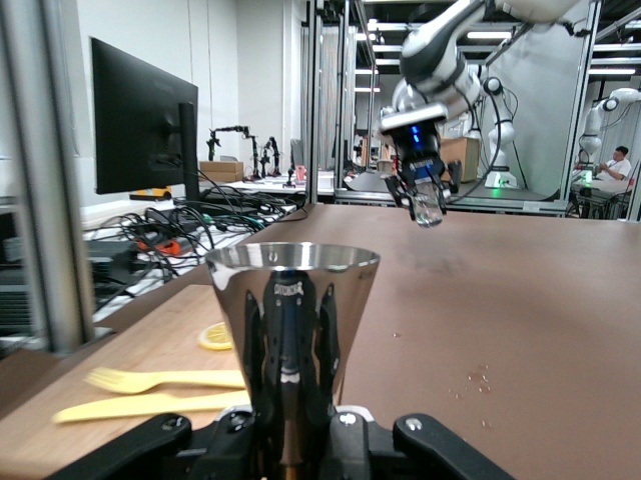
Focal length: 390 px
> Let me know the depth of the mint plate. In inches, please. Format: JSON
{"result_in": null}
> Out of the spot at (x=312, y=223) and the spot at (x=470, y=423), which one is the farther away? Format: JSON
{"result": "spot at (x=312, y=223)"}
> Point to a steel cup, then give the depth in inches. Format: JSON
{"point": [291, 330], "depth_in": 3.9}
